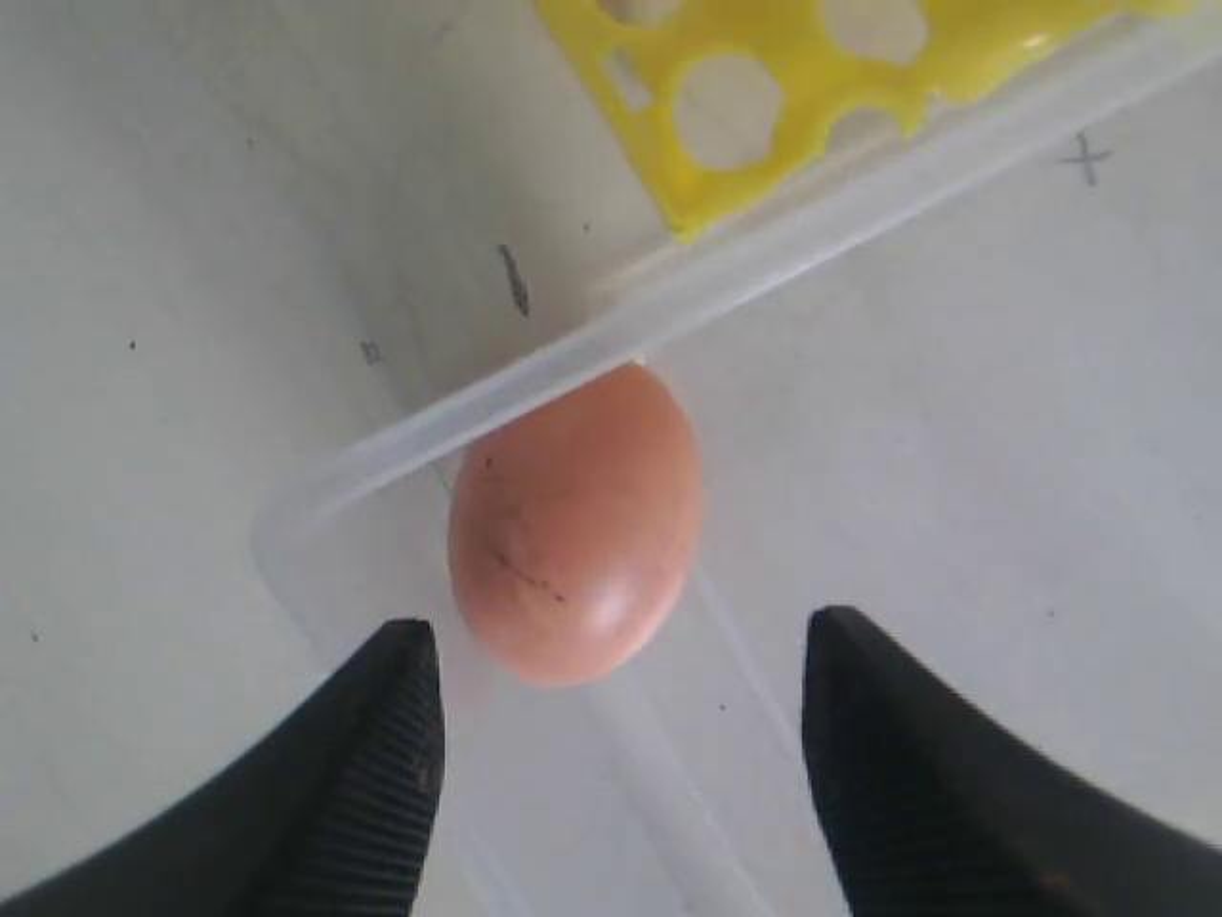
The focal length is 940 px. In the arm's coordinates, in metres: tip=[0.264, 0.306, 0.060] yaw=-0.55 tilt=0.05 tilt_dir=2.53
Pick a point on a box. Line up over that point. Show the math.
Box: at (514, 392)
Going straight down, the gripper lands at: (623, 588)
Gap right in the image ≈ -0.022 m
Gap up in the image ≈ 0.015 m
Image right, in the arm's axes = (cos(yaw), sin(yaw)) = (cos(-0.55), sin(-0.55)) = (0.853, -0.523)
Image up, in the arm's axes = (-sin(yaw), cos(yaw)) = (0.523, 0.853)
Move = gap right × image right + gap up × image up = -0.022 × (0.853, -0.523) + 0.015 × (0.523, 0.853) = (-0.011, 0.024) m
Target = tip + move = (0.264, 0.306) + (-0.011, 0.024) = (0.253, 0.330) m
Length of the move = √((-0.011)² + 0.024²) = 0.026 m
Lined up before moving (within 0.02 m)? 0.026 ≥ 0.02, so no
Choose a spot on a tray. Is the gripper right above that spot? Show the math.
Tray: at (671, 172)
Going straight down, the gripper lands at: (623, 588)
Gap right in the image ≈ 0.005 m
Gap up in the image ≈ 0.059 m
Image right, in the arm's axes = (cos(yaw), sin(yaw)) = (cos(-0.55), sin(-0.55)) = (0.853, -0.523)
Image up, in the arm's axes = (-sin(yaw), cos(yaw)) = (0.523, 0.853)
Move = gap right × image right + gap up × image up = 0.005 × (0.853, -0.523) + 0.059 × (0.523, 0.853) = (0.035, 0.048) m
Target = tip + move = (0.264, 0.306) + (0.035, 0.048) = (0.299, 0.354) m
Length of the move = √(0.035² + 0.048²) = 0.059 m
Lined up (within 0.02 m)? 0.059 ≥ 0.02, so no
